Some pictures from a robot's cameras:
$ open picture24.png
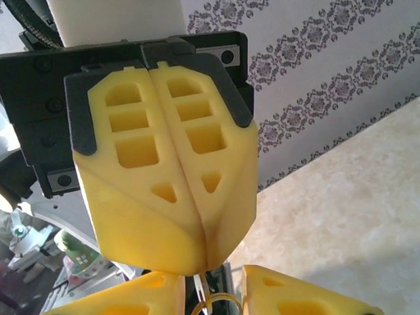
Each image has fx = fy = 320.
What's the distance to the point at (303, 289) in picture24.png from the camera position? It's about 7.4 cm away.
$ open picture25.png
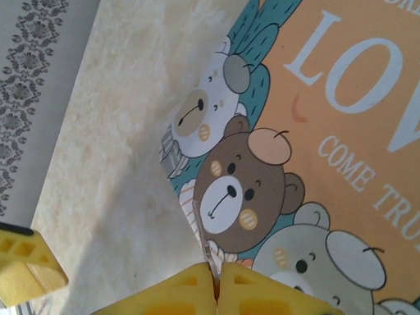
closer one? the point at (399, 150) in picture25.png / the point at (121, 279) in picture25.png The point at (399, 150) in picture25.png is nearer the lens.
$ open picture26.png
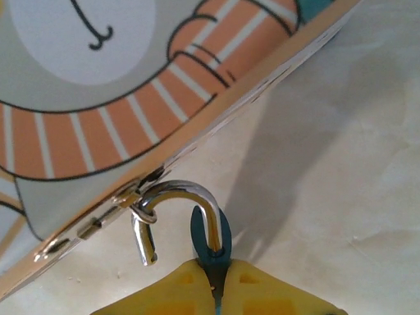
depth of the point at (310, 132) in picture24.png Close to 73.3 cm.
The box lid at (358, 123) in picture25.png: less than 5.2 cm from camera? No.
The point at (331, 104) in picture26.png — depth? It's 11.0 cm away.
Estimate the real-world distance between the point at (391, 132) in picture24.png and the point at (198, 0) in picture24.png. Around 43.9 cm.
